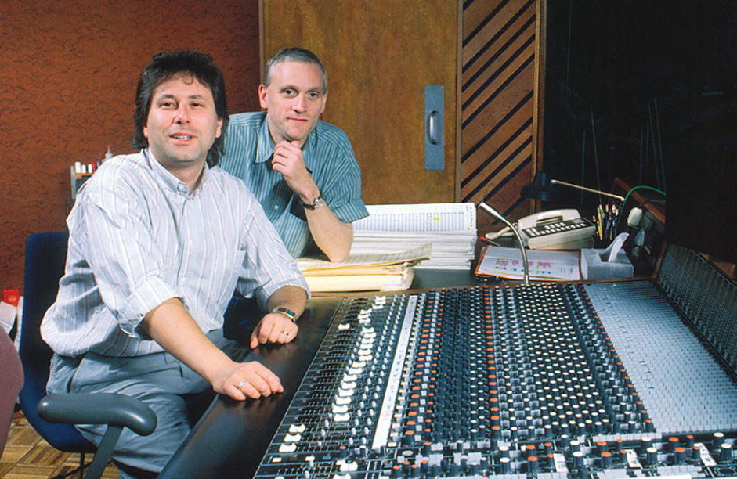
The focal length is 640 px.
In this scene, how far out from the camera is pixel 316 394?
95 cm

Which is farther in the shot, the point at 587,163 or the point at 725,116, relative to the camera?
the point at 587,163

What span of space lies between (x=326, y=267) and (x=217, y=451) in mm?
915

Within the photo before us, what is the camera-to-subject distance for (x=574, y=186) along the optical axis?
2.11m

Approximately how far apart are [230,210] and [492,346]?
0.79 meters

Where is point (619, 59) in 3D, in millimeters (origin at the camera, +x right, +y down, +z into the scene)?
(895, -640, 2286)

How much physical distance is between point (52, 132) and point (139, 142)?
258 cm

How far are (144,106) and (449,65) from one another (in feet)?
6.40

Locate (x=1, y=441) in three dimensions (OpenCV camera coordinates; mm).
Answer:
(-577, 318, 1005)

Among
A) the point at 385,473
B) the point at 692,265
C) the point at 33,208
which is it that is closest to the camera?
the point at 385,473

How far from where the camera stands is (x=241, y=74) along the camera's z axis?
3.92 m

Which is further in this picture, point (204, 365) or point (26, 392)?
point (26, 392)

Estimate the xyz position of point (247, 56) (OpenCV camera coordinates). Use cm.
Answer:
(-74, -112, 391)

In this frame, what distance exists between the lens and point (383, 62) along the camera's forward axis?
126 inches

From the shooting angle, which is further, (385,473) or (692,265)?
(692,265)

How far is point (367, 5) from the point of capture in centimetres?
317

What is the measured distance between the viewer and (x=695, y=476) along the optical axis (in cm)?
68

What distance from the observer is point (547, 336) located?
3.73ft

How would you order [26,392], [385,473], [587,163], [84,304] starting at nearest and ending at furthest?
[385,473], [84,304], [26,392], [587,163]

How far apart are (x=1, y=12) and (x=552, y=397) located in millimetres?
4011

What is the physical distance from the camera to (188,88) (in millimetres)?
1553

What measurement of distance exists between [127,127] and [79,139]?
290 millimetres

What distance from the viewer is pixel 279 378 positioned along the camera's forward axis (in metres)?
1.04
